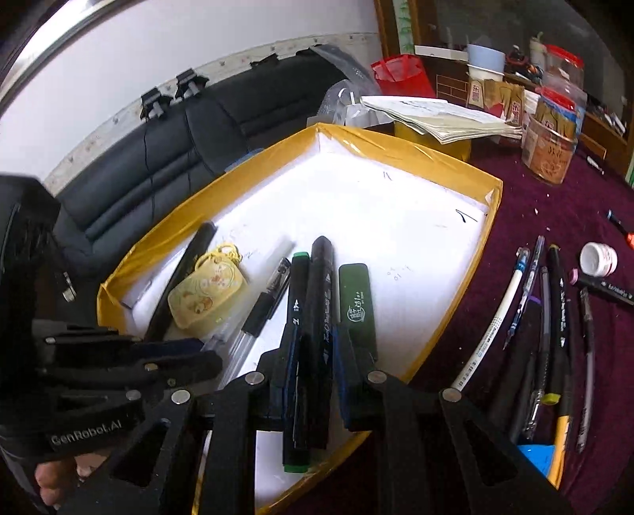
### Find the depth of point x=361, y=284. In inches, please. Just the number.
6.2

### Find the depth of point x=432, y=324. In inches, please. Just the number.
5.6

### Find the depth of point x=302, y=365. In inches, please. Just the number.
4.4

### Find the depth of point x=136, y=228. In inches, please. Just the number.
31.1

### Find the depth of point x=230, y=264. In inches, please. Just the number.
7.0

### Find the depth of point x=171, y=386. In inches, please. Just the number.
3.9

